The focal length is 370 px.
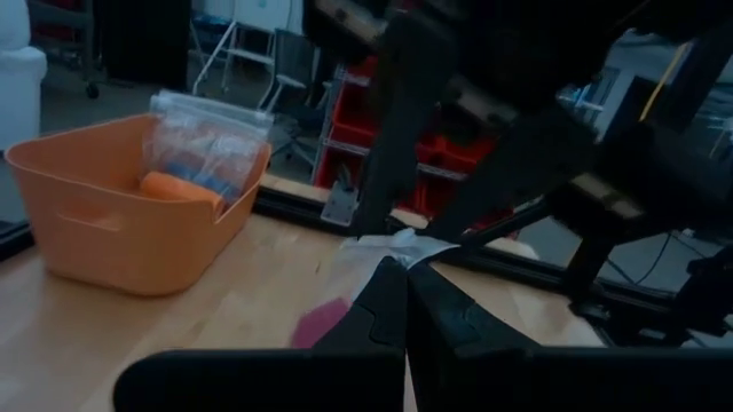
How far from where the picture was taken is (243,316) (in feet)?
1.274

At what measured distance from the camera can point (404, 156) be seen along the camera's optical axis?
0.453 feet

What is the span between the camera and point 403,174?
137mm

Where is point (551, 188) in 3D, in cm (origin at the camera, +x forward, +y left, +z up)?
(14.8, -7.3, 0.8)

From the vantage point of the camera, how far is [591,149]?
13.7 centimetres

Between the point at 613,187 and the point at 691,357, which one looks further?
the point at 613,187

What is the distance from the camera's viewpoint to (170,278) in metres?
0.369

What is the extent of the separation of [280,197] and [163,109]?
21.9 centimetres

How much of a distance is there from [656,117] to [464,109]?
52.2cm

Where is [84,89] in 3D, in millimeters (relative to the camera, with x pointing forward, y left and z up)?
(3389, 2634, 1105)

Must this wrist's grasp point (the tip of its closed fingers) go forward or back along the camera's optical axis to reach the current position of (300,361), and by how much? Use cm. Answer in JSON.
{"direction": "back", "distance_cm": 7.4}

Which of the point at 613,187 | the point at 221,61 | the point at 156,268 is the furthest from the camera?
the point at 221,61

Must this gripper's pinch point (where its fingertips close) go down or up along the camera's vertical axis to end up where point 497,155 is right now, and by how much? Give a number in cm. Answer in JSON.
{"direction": "up", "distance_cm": 4.0}

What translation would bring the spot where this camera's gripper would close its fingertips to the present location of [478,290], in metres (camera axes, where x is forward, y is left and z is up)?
(0.462, -0.158, -0.106)

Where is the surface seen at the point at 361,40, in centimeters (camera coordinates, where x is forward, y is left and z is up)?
(17.0, 0.4, 7.8)

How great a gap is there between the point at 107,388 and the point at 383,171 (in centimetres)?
29.3

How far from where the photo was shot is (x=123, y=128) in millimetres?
475

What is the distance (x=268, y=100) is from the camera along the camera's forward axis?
3.002 metres

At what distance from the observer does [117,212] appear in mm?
318

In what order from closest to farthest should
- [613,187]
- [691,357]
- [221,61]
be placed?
[691,357]
[613,187]
[221,61]

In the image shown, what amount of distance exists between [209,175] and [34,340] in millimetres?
276

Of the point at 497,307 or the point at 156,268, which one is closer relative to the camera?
the point at 156,268

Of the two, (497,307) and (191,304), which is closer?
(191,304)

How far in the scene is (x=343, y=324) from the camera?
0.066m

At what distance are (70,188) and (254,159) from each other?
24.6 centimetres

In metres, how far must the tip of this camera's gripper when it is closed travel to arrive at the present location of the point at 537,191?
0.074

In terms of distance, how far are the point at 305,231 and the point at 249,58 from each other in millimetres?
4645
